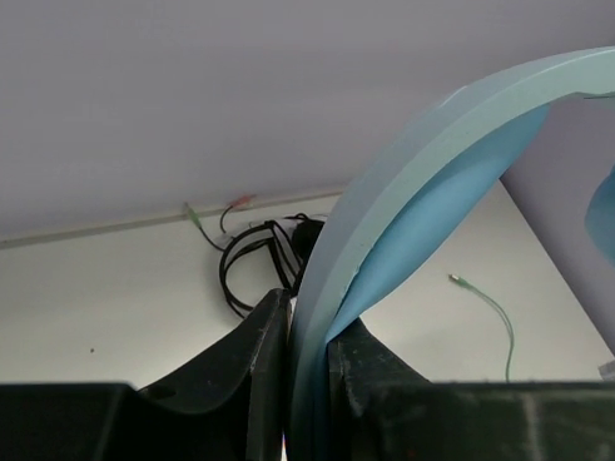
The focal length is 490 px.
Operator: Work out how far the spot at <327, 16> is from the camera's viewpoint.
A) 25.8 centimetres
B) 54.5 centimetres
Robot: B
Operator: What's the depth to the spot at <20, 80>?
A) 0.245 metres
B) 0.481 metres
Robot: B
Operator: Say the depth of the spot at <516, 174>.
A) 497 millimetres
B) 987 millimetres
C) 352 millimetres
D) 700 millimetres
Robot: B
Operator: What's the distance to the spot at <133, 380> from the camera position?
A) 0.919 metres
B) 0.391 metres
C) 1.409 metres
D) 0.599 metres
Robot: D
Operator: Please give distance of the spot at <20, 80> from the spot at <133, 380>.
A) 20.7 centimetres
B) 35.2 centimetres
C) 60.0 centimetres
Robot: B
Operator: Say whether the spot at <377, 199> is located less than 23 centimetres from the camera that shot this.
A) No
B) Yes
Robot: B
